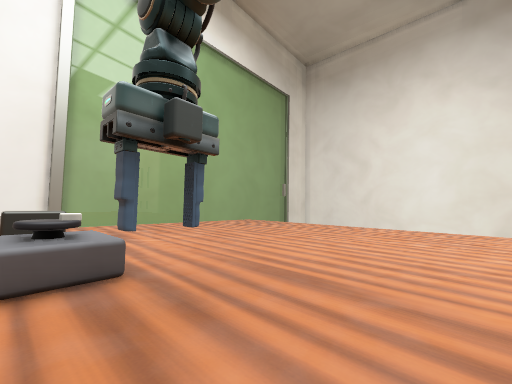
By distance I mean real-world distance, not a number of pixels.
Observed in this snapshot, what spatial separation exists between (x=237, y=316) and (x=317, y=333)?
0.067 m

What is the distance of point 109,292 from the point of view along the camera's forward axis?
0.251 metres

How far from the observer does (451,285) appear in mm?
293

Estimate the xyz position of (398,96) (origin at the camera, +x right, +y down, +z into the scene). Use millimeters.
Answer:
(1405, -942, 2305)

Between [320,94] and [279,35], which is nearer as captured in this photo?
[279,35]

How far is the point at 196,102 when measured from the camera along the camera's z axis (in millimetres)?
253

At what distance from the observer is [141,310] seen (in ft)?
0.688

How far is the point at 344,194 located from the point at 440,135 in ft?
3.255

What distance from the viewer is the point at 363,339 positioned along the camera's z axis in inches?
6.68

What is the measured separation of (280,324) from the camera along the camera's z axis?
18.9 cm

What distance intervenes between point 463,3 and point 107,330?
316.0 cm

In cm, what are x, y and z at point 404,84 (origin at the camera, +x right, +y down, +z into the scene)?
(144.6, -104.7, 227.6)

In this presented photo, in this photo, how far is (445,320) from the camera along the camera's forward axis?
0.201m

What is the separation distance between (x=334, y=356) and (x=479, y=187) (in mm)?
2471

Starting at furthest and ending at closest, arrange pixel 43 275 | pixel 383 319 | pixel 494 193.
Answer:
pixel 494 193 → pixel 43 275 → pixel 383 319

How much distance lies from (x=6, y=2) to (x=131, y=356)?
5.377 ft

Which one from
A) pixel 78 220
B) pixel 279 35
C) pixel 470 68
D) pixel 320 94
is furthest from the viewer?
pixel 320 94

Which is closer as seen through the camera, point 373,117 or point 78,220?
point 78,220

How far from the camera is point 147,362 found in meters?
0.141

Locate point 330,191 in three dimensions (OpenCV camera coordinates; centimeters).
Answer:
(86.5, -0.6, 271.4)

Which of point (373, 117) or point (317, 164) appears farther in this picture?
point (317, 164)

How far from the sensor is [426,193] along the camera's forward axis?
6.934 feet

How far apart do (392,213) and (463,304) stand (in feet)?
7.674
